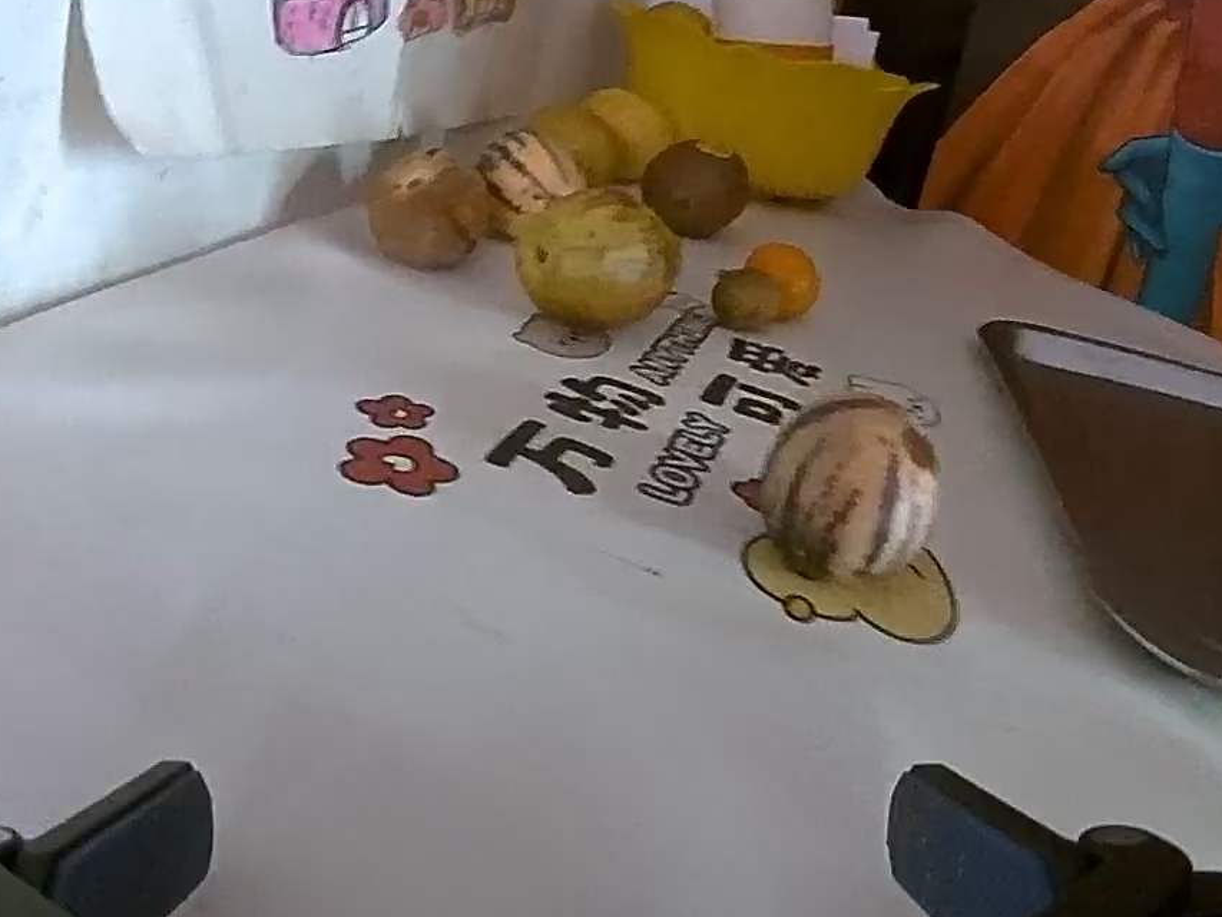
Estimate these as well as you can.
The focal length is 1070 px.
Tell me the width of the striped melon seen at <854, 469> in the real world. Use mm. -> I'd estimate 47 mm.
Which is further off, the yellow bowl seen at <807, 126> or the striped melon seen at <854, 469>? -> That would be the yellow bowl.
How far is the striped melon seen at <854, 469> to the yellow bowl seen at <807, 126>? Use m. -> Around 0.423 m, point to point.
